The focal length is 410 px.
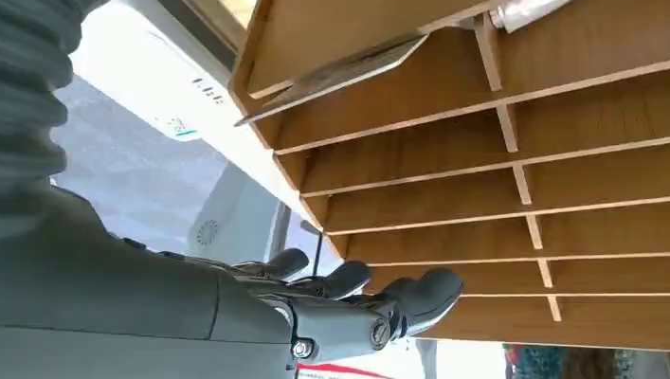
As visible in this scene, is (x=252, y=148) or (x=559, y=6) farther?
(x=252, y=148)

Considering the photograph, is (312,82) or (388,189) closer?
(312,82)

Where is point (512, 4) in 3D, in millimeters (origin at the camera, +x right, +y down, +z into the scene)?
(58, -60, 131)

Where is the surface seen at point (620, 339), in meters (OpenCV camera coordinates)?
(0.135, 0.071, 0.191)

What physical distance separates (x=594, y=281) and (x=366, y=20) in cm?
15.1

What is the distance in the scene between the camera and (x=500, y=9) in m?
0.13

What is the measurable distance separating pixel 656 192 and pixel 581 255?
1.49 inches

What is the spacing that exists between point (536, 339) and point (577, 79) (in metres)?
0.14

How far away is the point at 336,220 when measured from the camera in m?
0.21

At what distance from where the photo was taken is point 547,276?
0.604ft

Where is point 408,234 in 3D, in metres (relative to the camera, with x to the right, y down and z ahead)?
(0.039, 0.024, 0.216)

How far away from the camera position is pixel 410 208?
0.624ft

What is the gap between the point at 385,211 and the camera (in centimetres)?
19.7

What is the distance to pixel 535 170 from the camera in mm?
166

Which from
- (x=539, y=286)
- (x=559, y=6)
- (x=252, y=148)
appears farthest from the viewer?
(x=252, y=148)

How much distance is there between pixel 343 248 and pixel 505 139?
112 mm

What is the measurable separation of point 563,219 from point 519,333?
7.4 centimetres

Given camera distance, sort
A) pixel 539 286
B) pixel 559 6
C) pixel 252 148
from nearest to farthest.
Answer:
1. pixel 559 6
2. pixel 539 286
3. pixel 252 148

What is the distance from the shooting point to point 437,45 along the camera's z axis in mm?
164

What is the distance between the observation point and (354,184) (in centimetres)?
18.5

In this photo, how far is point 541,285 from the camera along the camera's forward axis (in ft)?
0.63

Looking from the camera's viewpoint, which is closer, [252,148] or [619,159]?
[619,159]

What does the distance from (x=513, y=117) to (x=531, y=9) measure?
36 mm
